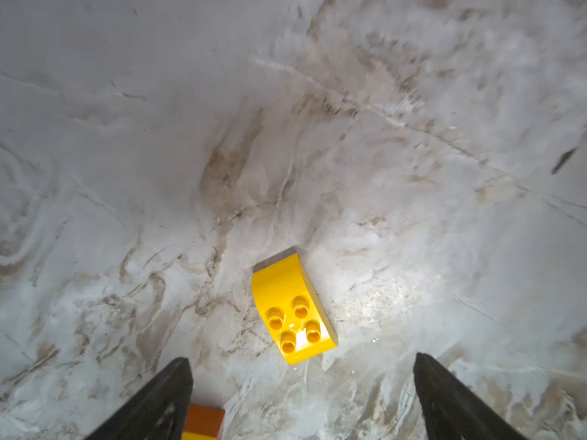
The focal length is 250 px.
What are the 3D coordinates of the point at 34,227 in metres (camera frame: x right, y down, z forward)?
(-0.163, 0.005, 0.162)

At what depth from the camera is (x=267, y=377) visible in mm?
175

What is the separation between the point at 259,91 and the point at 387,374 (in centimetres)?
19.0

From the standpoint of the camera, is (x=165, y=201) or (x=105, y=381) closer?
(x=165, y=201)

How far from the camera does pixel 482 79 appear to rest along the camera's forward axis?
0.127 meters

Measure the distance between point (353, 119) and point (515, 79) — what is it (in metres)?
0.084

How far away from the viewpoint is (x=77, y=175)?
0.153 meters

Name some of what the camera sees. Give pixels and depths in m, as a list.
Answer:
- yellow brick (292, 310): 0.141 m

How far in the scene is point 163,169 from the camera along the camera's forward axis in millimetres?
149

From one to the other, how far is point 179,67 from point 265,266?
115mm

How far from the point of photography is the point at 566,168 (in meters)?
0.133

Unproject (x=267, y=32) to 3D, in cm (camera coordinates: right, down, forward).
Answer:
(-1.3, -9.0, 13.0)

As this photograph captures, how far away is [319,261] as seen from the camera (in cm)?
15.5

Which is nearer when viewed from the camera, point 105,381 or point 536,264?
point 536,264

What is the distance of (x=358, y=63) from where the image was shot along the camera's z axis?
0.427ft

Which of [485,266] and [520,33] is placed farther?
[485,266]

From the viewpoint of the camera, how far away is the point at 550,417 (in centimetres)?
16.7

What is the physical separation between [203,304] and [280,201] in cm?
8.4
